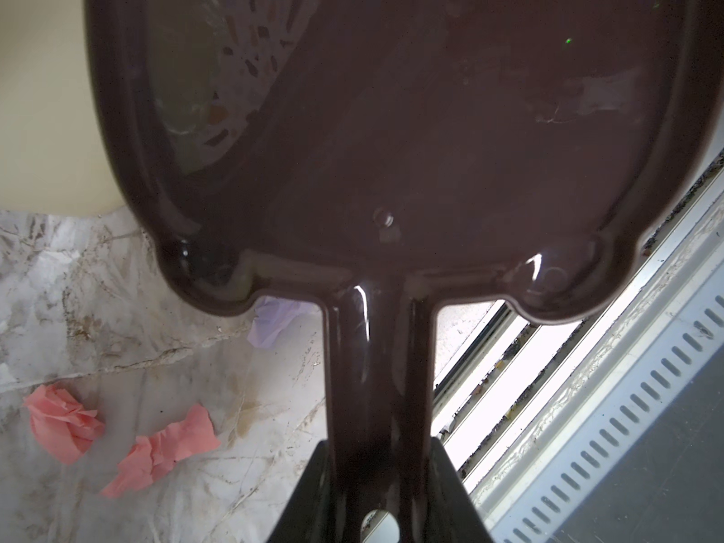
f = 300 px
Depth of the surface at (557, 426) from the viewer? Write numbers in words. twenty-two centimetres
what is distance of the surface at (615, 404) to the camera
Write numbers in words. twenty-two centimetres
What is the depth value of the surface at (233, 492)? Write numbers in words. twenty-five centimetres
depth from camera for the surface at (676, 327)
Write numbers in words. twenty-one centimetres
